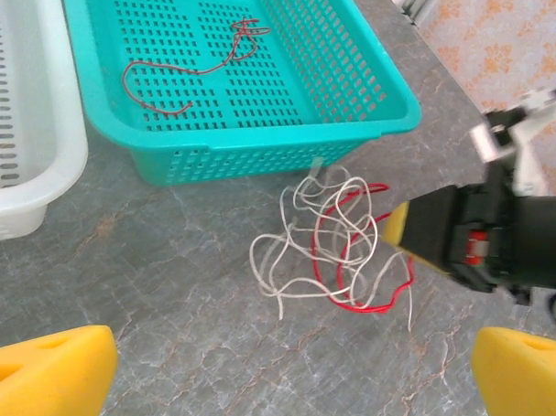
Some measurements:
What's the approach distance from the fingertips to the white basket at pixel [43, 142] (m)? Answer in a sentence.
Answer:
Along the tool axis, the white basket at pixel [43, 142] sits beyond the tool tip by 0.157 m.
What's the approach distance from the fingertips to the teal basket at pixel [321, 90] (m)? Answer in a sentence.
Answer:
Along the tool axis, the teal basket at pixel [321, 90] sits beyond the tool tip by 0.350 m.
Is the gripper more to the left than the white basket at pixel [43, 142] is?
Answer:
No.
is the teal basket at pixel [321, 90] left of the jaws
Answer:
No.
